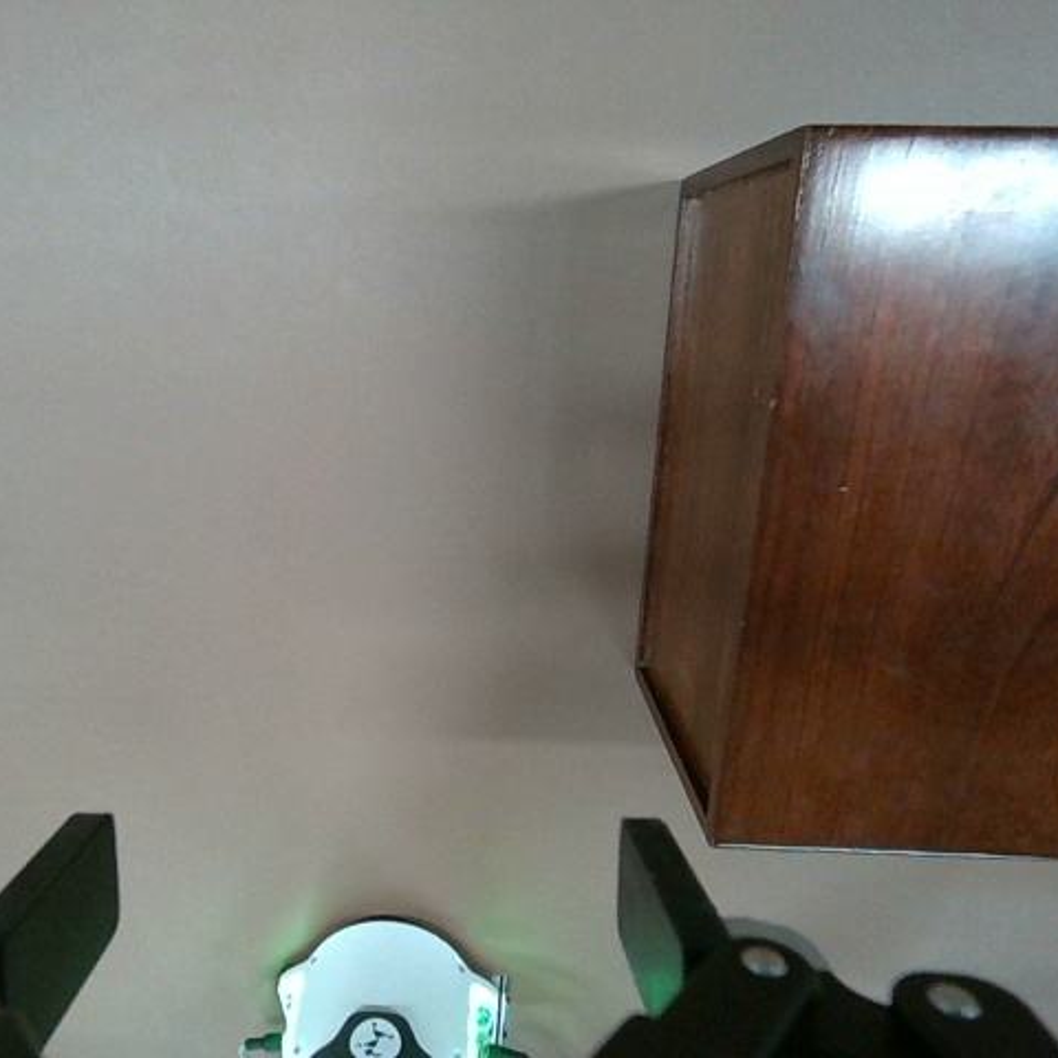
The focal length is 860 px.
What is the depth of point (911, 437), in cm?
37.8
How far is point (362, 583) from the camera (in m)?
0.64
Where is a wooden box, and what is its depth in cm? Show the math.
Position in the image: (882, 611)
Opposite edges: (878, 128), (878, 847)
Size in pixels = 847 - 128 = 719 px
Actual size ≈ 34.2 cm
Distance = focal length · actual size / size in pixels = 860 · 34.2 / 719 = 40.9 cm
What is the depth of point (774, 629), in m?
0.41
